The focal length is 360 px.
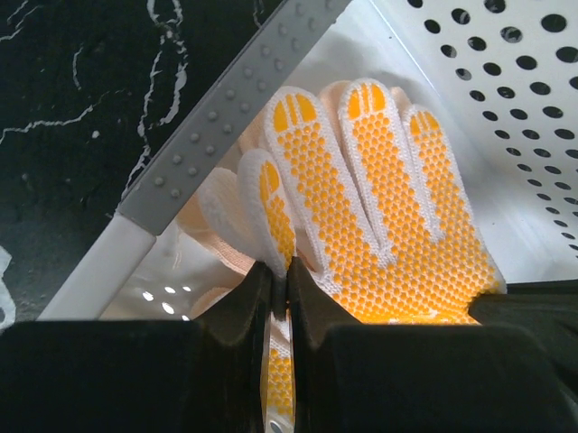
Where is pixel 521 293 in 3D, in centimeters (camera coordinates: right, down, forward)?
(11.1, 3.4, 16.3)

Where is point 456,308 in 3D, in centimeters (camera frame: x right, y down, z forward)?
(8.8, 4.5, 17.7)

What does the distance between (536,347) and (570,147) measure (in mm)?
193

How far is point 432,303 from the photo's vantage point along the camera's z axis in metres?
0.175

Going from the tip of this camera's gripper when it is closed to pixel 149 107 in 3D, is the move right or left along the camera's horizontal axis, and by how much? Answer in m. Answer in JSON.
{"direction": "left", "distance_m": 0.056}

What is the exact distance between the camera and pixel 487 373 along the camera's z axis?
0.101ft

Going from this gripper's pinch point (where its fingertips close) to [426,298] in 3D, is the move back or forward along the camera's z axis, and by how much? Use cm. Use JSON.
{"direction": "forward", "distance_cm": 2.5}

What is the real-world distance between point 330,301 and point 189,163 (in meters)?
0.053

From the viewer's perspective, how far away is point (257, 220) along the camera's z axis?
128 millimetres

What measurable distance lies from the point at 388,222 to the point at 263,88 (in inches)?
3.69

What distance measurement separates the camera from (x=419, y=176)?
0.550ft

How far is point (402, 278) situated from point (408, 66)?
112 mm

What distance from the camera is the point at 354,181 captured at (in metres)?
0.161

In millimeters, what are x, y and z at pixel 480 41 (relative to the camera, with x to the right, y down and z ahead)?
(89, -80, 158)

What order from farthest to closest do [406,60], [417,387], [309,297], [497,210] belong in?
[497,210] > [406,60] > [309,297] > [417,387]

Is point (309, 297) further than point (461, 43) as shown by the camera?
No

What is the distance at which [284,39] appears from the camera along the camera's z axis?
0.317ft

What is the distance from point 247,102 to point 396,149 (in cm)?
8.9

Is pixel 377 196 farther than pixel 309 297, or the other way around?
pixel 377 196

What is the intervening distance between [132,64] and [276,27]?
0.078 metres

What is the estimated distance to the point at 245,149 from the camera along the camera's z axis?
151 millimetres

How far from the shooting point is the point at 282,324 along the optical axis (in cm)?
13.8

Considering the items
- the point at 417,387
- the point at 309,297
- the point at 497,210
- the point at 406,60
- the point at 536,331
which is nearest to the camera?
the point at 417,387

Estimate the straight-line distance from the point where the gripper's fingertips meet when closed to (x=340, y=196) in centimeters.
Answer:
4.0

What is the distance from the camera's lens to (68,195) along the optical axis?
14.7 centimetres

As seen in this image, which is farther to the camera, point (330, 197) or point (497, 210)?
point (497, 210)

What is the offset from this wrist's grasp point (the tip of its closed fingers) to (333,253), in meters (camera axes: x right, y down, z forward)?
(0.024, -0.004, 0.009)
